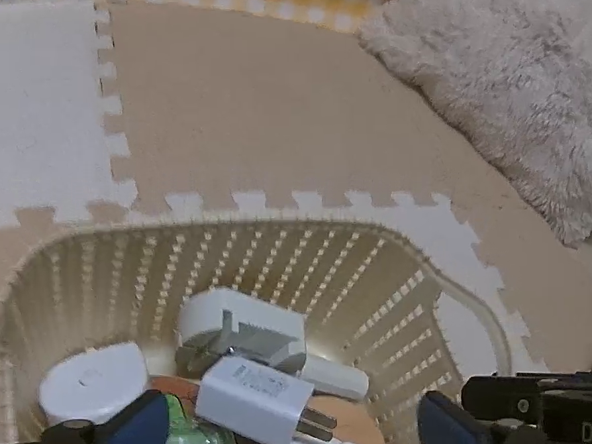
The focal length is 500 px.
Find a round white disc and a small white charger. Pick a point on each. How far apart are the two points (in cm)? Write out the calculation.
Round white disc: pixel (93, 384), depth ≈ 20.1 cm
Small white charger: pixel (251, 397), depth ≈ 20.8 cm
Offset across the image ≈ 7.0 cm
Depth offset = 20.8 - 20.1 = 0.7 cm
Straight-line distance = √(offset across the image² + depth offset²) = √(7.0² + 0.7²) = 7.0 cm
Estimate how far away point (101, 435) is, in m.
0.104
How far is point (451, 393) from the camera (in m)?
0.222
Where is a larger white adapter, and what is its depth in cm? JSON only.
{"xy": [242, 325], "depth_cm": 22.1}
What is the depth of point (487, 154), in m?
0.501
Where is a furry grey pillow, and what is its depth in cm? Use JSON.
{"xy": [552, 66], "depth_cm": 41.7}
